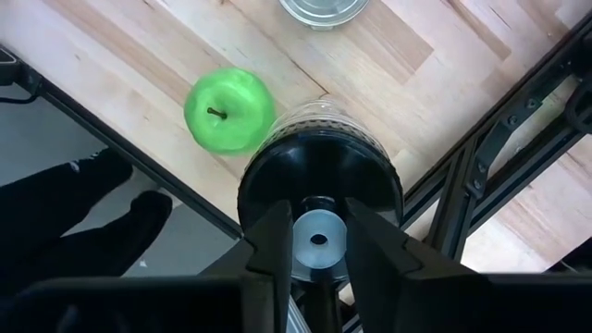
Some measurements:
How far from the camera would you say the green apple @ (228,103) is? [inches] 10 inches
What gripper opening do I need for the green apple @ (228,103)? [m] 0.08 metres
